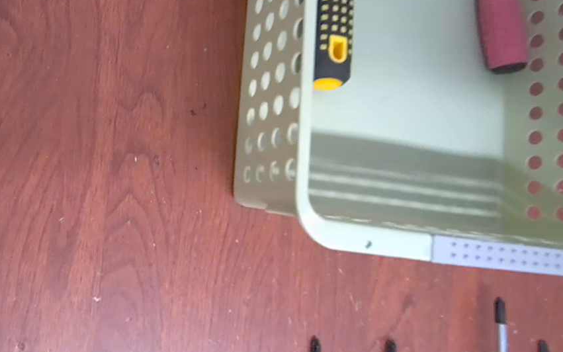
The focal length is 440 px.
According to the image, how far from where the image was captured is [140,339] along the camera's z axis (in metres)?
0.24

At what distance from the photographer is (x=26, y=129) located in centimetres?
21.0

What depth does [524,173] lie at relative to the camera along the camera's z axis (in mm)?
348

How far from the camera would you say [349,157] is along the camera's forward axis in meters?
0.30

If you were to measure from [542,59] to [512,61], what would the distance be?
0.02 meters

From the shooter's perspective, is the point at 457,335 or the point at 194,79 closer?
the point at 194,79

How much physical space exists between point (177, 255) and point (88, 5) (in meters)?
0.14

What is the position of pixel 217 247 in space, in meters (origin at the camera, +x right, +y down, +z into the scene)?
(-0.038, 0.039, 0.263)

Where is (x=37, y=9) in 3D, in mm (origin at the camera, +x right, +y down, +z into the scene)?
(-131, -86, 213)

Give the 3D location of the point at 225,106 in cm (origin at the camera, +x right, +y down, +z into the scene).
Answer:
(-3.4, -3.8, 26.7)

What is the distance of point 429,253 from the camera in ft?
0.74

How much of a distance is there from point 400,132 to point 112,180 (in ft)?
0.62

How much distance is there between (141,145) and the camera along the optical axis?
0.24 metres

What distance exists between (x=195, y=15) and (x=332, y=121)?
4.16 inches

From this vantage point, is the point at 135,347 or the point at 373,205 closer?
the point at 135,347

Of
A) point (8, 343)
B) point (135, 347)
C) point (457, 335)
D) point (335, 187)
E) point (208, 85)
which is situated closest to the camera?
point (8, 343)

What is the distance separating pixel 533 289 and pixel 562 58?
0.14m

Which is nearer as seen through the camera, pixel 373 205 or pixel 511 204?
pixel 373 205

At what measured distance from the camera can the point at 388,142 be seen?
1.049 feet

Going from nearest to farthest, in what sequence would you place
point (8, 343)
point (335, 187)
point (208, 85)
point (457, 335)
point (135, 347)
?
point (8, 343), point (135, 347), point (208, 85), point (335, 187), point (457, 335)

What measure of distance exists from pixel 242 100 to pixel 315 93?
0.06 meters

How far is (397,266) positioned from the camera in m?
0.32

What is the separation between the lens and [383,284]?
0.32 metres
